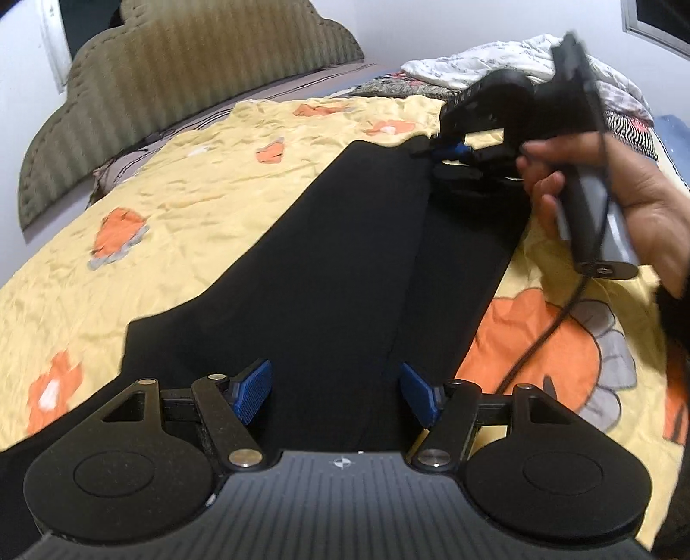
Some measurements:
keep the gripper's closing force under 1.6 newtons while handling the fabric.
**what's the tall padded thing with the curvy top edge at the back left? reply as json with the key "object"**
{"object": "headboard"}

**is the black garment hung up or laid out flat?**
laid out flat

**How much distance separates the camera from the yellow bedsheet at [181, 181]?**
459 millimetres.

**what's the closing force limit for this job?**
1.6 newtons

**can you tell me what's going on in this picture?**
a black garment is spread out on a bed with a floral cover while a hand holds a black gripper device at the far end of it.

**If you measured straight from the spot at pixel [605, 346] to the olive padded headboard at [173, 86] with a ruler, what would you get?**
1528 millimetres.

